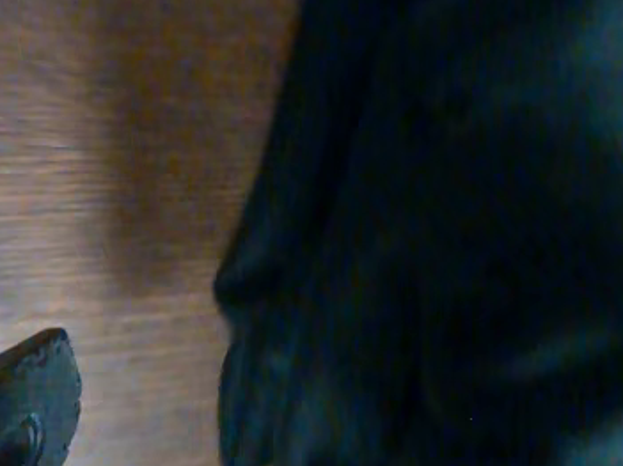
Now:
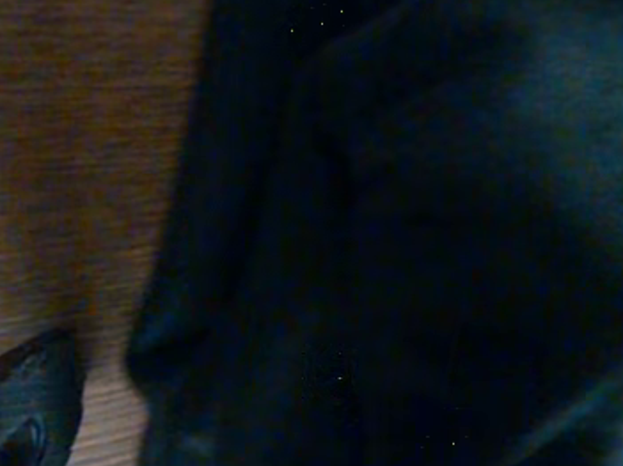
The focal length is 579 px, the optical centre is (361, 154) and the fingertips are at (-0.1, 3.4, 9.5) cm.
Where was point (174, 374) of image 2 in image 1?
[257, 300]
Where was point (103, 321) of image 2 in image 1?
[199, 252]
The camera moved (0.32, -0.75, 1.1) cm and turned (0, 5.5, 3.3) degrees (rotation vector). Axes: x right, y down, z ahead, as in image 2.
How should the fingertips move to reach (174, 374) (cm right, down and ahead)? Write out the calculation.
Same point in image 1: (257, 300)
Lens distortion: small
Without the rotation = (257, 300) rotated by (0, -5.5, -3.3) degrees = (207, 311)
Parallax in y = 311 − 374 = -63 px
Pixels from centre = 311 − 154 = 157 px
Depth = (focal length × move down − pixels from centre × move ahead) ÷ parallax = (579 × (-0.75) − 157 × 1.1) ÷ (-63) = (-434.25 − 172.7) ÷ (-63) = -606.95 ÷ (-63) = 9.6 cm
Right of the camera = (x − centre x) × depth ÷ focal length = (174 − 361) × 9.6 ÷ 579 = -3.1 cm
Down from the camera = (y − centre y) × depth ÷ focal length = (374 − 154) × 9.6 ÷ 579 = 3.6 cm
From the fingertips = (right, down, depth) − fingertips = (-3.1, 3.6, 9.6) − (-0.1, 3.4, 9.5) = (-3.0, 0.2, 0.1) cm
Between the fingers? maybe
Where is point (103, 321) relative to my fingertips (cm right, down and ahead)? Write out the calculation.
Same point in image 1: (199, 252)
Lens distortion: small
Without the rotation = (199, 252) rotated by (0, -5.5, -3.3) degrees = (143, 266)
Parallax in y = 266 − 321 = -55 px
Pixels from centre = 266 − 154 = 112 px
Depth = (focal length × move down − pixels from centre × move ahead) ÷ parallax = (579 × (-0.75) − 112 × 1.1) ÷ (-55) = (-434.25 − 123.2) ÷ (-55) = -557.45 ÷ (-55) = 10.1 cm
Right of the camera = (x − centre x) × depth ÷ focal length = (103 − 361) × 10.1 ÷ 579 = -4.5 cm
Down from the camera = (y − centre y) × depth ÷ focal length = (321 − 154) × 10.1 ÷ 579 = 2.9 cm
From the fingertips = (right, down, depth) − fingertips = (-4.5, 2.9, 10.1) − (-0.1, 3.4, 9.5) = (-4.4, -0.5, 0.6) cm
Between the fingers? maybe
